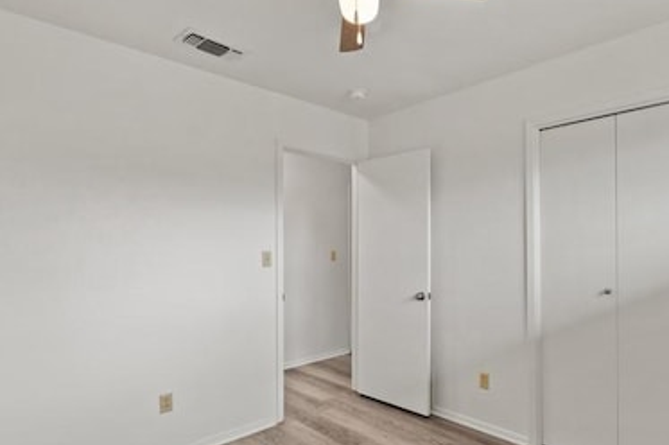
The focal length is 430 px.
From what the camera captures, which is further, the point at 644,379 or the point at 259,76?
the point at 259,76

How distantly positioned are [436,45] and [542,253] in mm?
1390

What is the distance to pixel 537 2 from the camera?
6.37 ft

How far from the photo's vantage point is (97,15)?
7.90 ft

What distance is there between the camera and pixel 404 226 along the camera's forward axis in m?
3.31

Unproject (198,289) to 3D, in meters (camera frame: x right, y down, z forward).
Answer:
(-0.84, 0.45, 2.92)

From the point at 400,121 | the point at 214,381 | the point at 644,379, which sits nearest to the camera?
the point at 644,379

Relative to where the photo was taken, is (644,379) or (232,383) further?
(232,383)

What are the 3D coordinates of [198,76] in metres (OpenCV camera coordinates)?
(-0.82, -0.92, 3.00)

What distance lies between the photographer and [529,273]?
249 cm

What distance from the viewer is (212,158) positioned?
3.02 m

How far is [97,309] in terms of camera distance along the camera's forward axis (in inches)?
101

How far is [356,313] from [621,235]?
7.30ft

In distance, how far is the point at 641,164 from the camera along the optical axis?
2.07 metres

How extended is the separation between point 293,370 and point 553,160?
329 centimetres

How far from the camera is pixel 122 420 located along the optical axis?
8.48ft

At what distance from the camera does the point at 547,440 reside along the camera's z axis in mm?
2403

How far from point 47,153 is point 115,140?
1.07 ft

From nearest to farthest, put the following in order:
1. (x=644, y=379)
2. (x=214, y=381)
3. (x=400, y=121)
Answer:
(x=644, y=379), (x=214, y=381), (x=400, y=121)

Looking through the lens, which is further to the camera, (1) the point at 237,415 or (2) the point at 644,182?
(1) the point at 237,415

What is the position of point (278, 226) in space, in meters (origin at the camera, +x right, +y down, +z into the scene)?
(-0.37, 0.05, 3.27)

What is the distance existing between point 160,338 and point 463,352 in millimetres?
1988

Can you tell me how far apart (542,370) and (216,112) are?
8.89 feet
